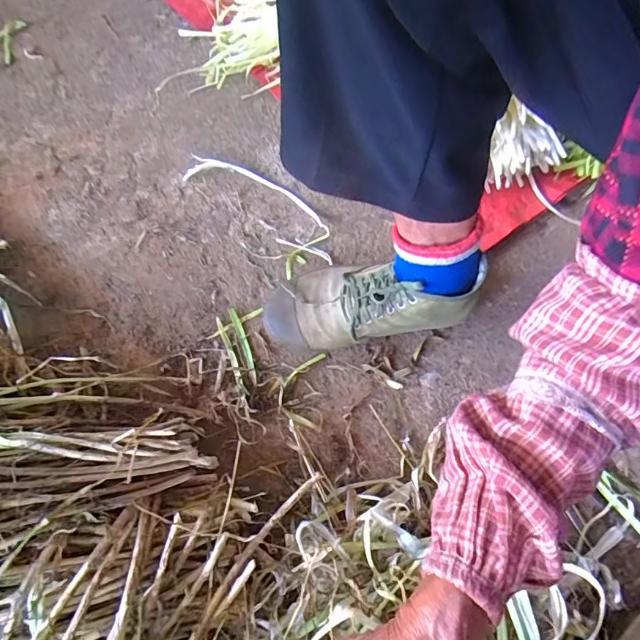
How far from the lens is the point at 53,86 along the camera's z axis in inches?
26.27

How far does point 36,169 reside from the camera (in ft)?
2.015

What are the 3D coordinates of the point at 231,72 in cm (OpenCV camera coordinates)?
(-12.5, -35.0, 62.7)

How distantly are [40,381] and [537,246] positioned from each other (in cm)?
59.6

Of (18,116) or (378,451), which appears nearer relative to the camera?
(378,451)

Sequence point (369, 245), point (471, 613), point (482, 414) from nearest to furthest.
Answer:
point (471, 613) → point (482, 414) → point (369, 245)

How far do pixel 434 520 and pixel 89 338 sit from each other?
430mm

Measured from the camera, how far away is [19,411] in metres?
0.431

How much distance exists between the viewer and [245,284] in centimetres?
54.4

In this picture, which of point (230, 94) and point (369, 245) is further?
point (230, 94)

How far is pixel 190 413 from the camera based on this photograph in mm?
474

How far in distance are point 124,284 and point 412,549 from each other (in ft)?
1.428

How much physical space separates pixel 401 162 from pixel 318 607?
0.361 meters

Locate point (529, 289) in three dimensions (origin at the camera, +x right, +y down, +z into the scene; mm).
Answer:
(257, -37, 543)

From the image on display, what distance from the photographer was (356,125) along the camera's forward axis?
0.987 feet

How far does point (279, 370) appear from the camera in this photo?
1.653ft

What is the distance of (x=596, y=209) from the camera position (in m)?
0.252

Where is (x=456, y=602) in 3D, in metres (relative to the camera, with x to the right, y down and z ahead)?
(0.071, 0.146, 0.229)

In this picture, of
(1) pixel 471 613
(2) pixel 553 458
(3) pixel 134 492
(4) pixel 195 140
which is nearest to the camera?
(1) pixel 471 613

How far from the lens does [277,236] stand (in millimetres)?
568

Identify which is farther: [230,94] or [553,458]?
[230,94]

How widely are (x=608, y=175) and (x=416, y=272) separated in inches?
7.50

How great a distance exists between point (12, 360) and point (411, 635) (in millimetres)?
449
